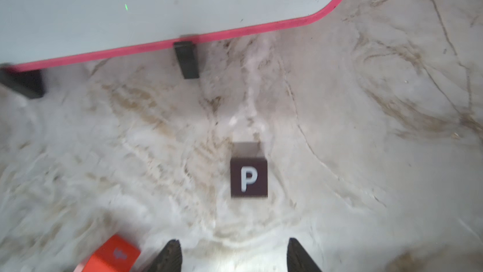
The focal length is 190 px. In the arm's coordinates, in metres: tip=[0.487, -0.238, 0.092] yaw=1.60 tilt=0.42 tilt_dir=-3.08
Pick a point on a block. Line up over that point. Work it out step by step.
Block: pixel (248, 168)
Where the gripper would land: (236, 195)
Gap right in the picture ~ 0.010 m
Gap up in the picture ~ 0.026 m
Picture right, in the arm's axes = (cos(yaw), sin(yaw)) = (cos(1.60), sin(1.60)) = (-0.029, 1.000)
Picture up, in the arm's axes = (-sin(yaw), cos(yaw)) = (-1.000, -0.029)
Move = gap right * picture right + gap up * picture up = 0.010 * (-0.029, 1.000) + 0.026 * (-1.000, -0.029) = (-0.026, 0.009) m
Target = tip + move = (0.487, -0.238) + (-0.026, 0.009) = (0.461, -0.229) m
Distance to move = sqrt((-0.026)**2 + 0.009**2) = 0.028 m
Lined up to begin with (within 0.02 m)? 0.028 >= 0.02, so no
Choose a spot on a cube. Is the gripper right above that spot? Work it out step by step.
Cube: pixel (108, 266)
Where the gripper would land: (236, 195)
Gap right in the picture ~ -0.099 m
Gap up in the picture ~ -0.044 m
Picture right, in the arm's axes = (cos(yaw), sin(yaw)) = (cos(1.60), sin(1.60)) = (-0.029, 1.000)
Picture up, in the arm's axes = (-sin(yaw), cos(yaw)) = (-1.000, -0.029)
Move = gap right * picture right + gap up * picture up = -0.099 * (-0.029, 1.000) + (-0.044) * (-1.000, -0.029) = (0.047, -0.098) m
Target = tip + move = (0.487, -0.238) + (0.047, -0.098) = (0.534, -0.336) m
Distance to move = sqrt(0.047**2 + (-0.098)**2) = 0.109 m
Lined up (within 0.02 m)? 0.109 >= 0.02, so no
